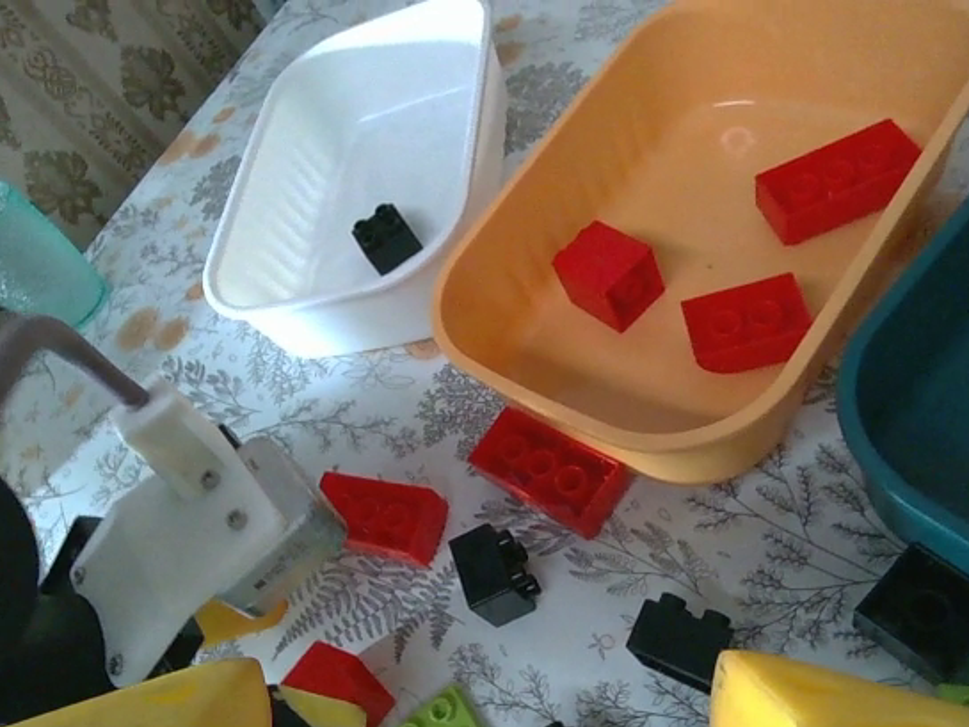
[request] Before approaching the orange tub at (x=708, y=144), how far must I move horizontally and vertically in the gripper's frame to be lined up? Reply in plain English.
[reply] You'd move 12.5 centimeters right and 5.2 centimeters up.
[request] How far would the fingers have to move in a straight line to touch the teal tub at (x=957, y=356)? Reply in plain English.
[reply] I'd put it at 26.4 centimeters.
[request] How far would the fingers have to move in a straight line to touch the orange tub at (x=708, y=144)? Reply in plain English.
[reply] I'd put it at 36.1 centimeters.
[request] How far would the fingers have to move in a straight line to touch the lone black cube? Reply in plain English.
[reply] I'd put it at 35.7 centimeters.
